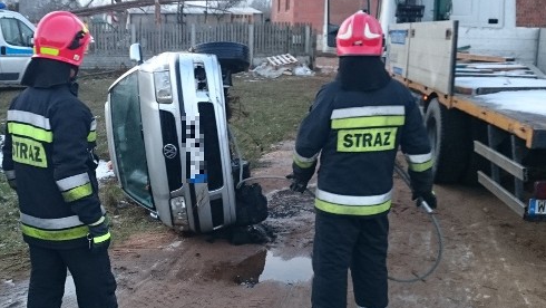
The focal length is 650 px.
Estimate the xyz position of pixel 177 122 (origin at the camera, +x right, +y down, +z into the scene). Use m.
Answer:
(-0.72, -0.24, 4.87)

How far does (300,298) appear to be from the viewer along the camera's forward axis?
4.69 metres

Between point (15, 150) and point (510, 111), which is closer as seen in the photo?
point (15, 150)

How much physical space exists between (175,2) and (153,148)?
25.1 meters

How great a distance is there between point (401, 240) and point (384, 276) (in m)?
2.00

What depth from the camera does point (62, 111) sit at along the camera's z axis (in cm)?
318

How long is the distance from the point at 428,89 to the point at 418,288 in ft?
10.6

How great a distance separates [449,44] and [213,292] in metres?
3.53

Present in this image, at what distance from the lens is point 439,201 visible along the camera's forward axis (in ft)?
23.1

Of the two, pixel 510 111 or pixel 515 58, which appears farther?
pixel 515 58

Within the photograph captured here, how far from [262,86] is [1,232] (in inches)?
517

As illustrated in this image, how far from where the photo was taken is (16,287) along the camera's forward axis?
15.4 feet

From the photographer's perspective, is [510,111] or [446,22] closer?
[510,111]

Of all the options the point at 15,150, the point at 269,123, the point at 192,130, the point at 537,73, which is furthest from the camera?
the point at 269,123

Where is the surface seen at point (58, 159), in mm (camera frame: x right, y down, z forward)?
(-1059, 26, 3146)

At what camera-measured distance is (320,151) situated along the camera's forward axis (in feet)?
13.1

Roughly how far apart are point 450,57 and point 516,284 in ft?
8.20

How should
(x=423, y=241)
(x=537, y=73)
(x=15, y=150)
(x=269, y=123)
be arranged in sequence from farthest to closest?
1. (x=269, y=123)
2. (x=537, y=73)
3. (x=423, y=241)
4. (x=15, y=150)

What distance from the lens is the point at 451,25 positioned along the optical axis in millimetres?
6430

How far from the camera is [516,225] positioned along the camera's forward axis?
6.40 meters

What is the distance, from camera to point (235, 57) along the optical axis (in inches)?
222

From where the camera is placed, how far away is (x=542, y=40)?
30.6 feet

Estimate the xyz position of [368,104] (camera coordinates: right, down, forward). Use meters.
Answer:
(0.54, -0.28, 3.80)
